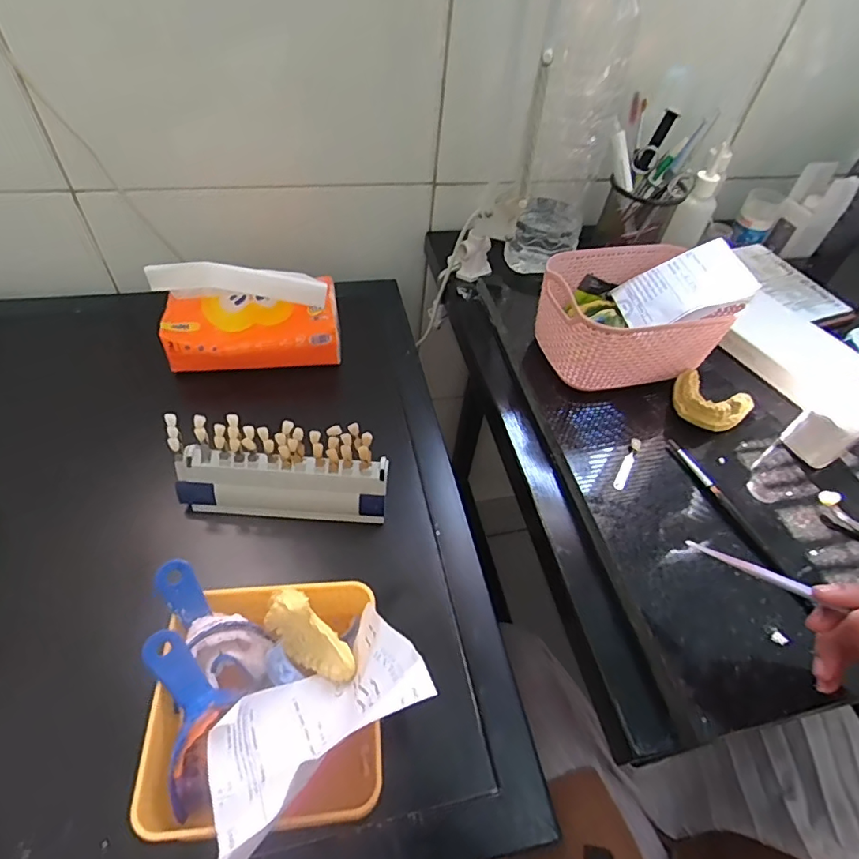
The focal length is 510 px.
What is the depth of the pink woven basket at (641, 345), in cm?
48.7
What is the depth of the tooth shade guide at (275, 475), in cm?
44.0
